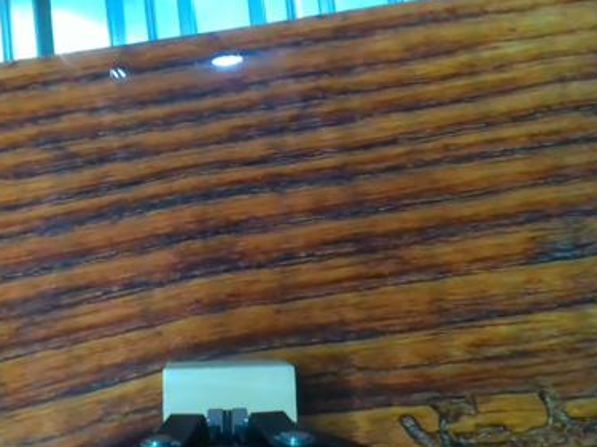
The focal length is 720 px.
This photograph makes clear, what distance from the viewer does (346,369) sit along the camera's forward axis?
393mm

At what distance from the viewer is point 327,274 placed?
1.303ft

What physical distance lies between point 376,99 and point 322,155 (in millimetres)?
45

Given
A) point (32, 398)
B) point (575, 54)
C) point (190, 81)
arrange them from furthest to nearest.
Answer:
point (575, 54) > point (190, 81) > point (32, 398)

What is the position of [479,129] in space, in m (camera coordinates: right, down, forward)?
(0.102, -0.053, 0.417)

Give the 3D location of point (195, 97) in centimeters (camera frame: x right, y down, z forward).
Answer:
(-5.8, -7.0, 39.9)

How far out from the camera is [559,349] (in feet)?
1.342

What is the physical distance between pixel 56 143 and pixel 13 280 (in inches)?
3.06

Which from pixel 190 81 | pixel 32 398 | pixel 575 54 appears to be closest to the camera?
pixel 32 398

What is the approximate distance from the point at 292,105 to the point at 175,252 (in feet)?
0.344

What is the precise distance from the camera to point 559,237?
416 mm

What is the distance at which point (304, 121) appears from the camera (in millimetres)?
405

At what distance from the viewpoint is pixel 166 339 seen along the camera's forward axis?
15.06 inches

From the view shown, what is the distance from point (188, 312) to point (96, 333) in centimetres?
5.0

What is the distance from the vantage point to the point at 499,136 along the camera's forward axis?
16.45 inches

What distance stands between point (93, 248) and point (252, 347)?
0.102 m

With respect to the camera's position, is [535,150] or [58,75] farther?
[535,150]

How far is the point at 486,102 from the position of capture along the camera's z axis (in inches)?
16.50

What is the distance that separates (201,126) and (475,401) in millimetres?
212

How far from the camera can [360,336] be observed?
39.6 cm

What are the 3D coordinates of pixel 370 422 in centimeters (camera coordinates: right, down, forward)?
(3.8, 10.7, 39.2)

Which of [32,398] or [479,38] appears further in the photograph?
[479,38]
